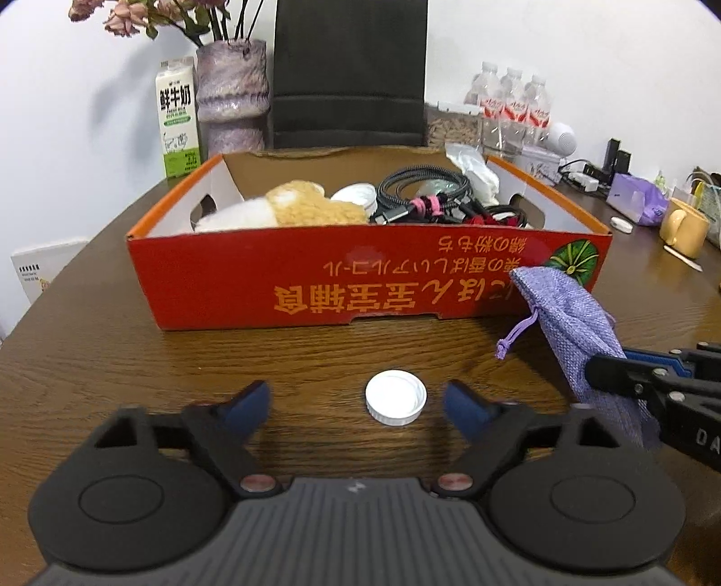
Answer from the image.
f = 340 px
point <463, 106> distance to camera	19.4 inches.
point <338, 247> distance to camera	6.9 inches.
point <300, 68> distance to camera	17.7 inches.
